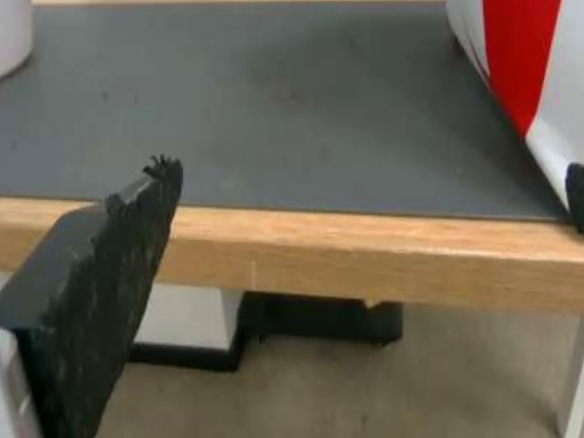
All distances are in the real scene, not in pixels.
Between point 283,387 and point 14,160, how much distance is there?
3.068 ft

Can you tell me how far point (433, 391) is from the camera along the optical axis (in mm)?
1114

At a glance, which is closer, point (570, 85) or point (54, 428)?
point (54, 428)

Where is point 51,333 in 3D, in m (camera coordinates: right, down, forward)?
(-0.038, 0.014, 0.079)

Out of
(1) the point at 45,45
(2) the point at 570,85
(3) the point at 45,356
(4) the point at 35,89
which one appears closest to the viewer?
(3) the point at 45,356

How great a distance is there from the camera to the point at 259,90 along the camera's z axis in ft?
1.221

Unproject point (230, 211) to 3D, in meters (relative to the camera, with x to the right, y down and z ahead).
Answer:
(-0.034, -0.003, 0.264)

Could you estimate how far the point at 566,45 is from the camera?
0.664ft

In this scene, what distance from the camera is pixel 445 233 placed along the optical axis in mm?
235

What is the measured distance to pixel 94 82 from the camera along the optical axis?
0.410 meters

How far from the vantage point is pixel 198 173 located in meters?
0.291

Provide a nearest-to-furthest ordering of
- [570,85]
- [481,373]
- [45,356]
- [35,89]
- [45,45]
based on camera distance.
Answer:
[45,356] < [570,85] < [35,89] < [45,45] < [481,373]

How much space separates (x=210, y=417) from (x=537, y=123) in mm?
1046

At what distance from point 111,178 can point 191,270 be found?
0.238 ft

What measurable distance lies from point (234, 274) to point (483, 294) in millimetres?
133

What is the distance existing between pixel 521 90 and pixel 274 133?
160 millimetres

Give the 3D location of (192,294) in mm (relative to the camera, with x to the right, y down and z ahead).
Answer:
(-240, 137, 1176)

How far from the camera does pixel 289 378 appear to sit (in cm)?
119.3

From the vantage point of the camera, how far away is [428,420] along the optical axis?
106.7cm

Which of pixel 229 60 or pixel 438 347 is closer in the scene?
pixel 229 60

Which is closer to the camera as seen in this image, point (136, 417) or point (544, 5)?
point (544, 5)

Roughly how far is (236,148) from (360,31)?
0.732 feet

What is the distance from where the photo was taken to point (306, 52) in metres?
0.434
